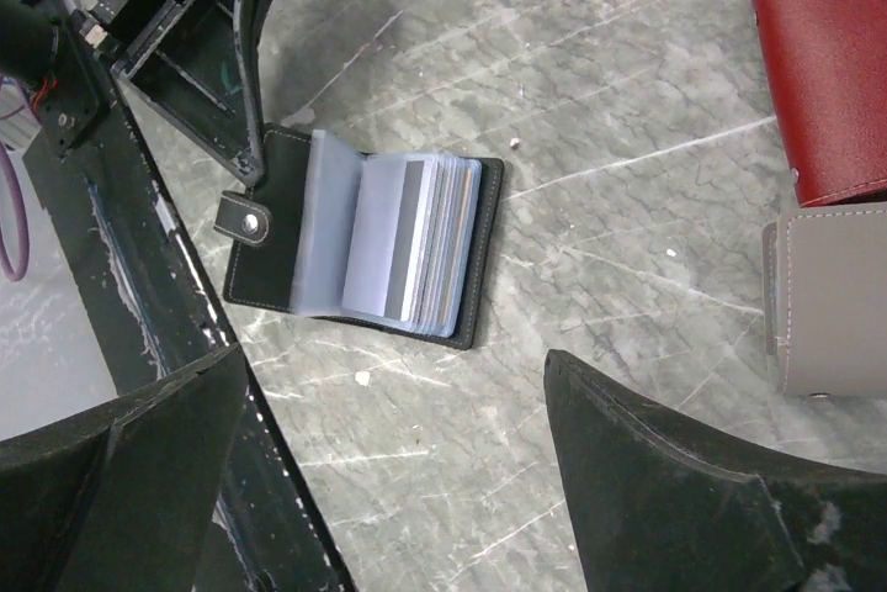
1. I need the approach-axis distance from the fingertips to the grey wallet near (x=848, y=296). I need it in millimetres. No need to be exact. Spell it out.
forty-four millimetres
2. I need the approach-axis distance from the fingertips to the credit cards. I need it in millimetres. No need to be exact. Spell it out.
one hundred twenty-eight millimetres
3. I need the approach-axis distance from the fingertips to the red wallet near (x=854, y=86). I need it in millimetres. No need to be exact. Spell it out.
one hundred eleven millimetres
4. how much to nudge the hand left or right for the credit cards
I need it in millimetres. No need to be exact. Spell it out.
eleven millimetres to the right
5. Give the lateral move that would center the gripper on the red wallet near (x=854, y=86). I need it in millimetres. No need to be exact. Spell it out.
one hundred seventy-six millimetres to the right
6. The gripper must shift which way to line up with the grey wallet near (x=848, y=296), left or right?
right
